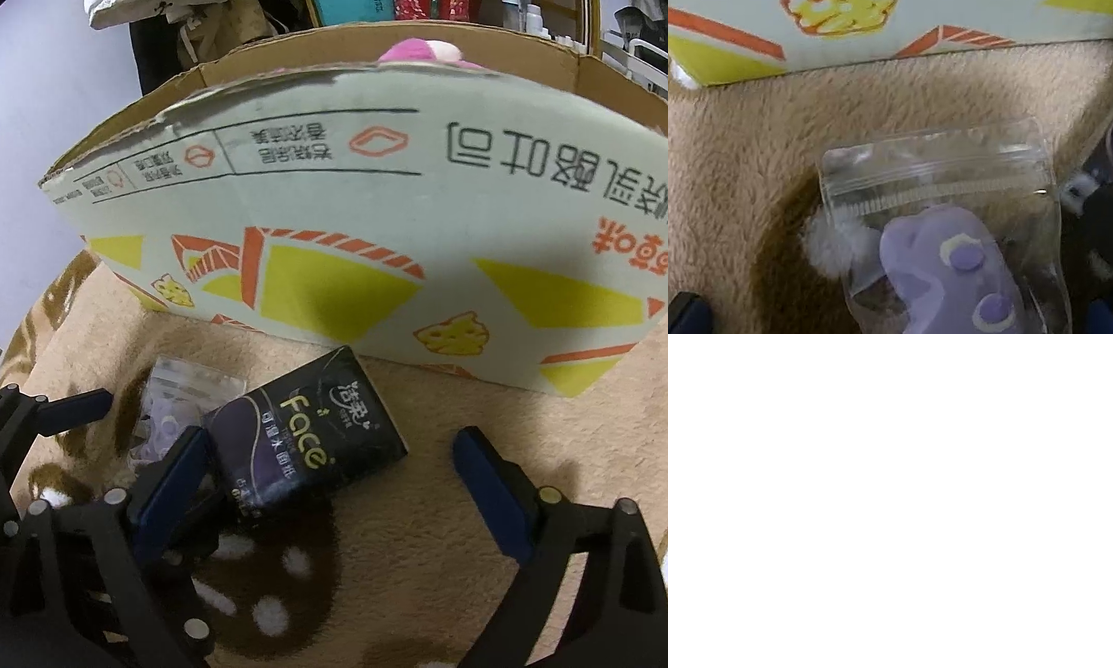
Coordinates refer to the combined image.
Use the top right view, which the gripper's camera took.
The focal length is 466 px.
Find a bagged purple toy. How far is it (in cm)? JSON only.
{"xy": [951, 299], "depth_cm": 10.1}
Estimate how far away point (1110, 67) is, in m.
0.128
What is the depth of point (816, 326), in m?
0.104
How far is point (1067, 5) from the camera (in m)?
0.113
